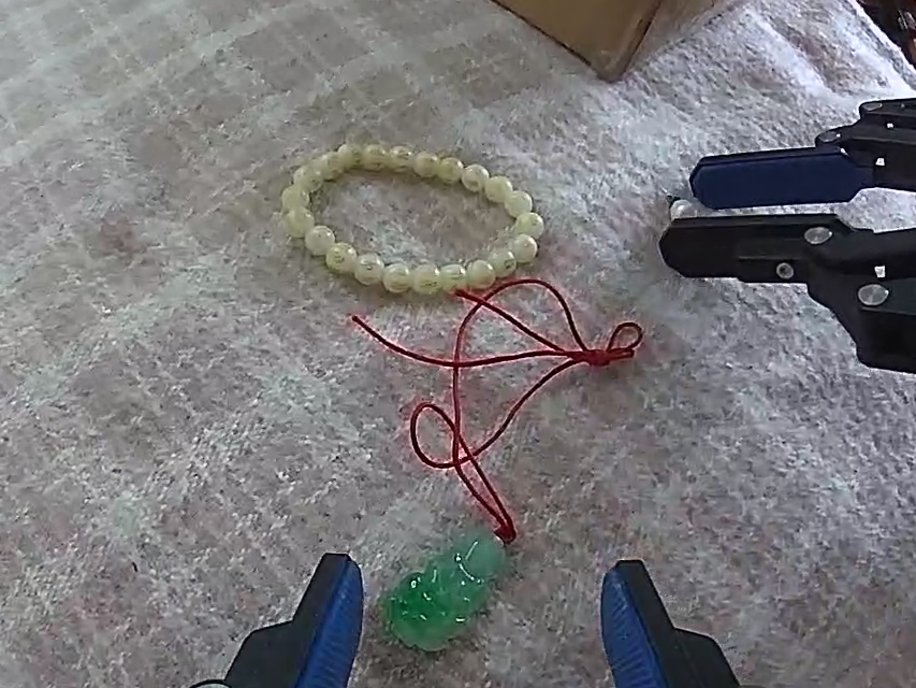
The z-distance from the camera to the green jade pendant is 142 mm.
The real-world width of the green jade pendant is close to 16 mm.
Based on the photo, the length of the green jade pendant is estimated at 33 mm.
